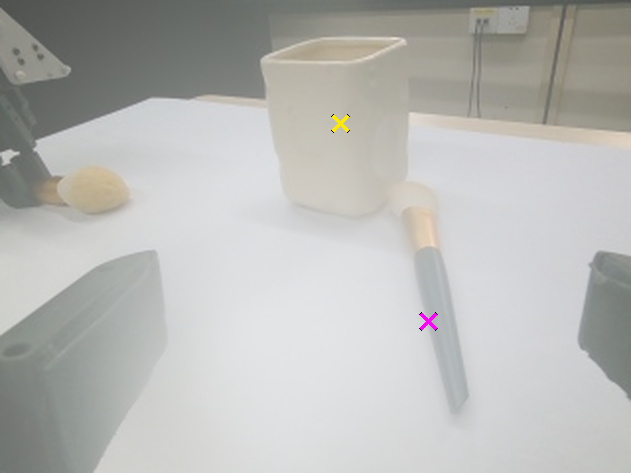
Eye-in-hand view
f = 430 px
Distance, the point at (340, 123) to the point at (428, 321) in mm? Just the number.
131

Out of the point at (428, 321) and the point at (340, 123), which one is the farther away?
point at (340, 123)

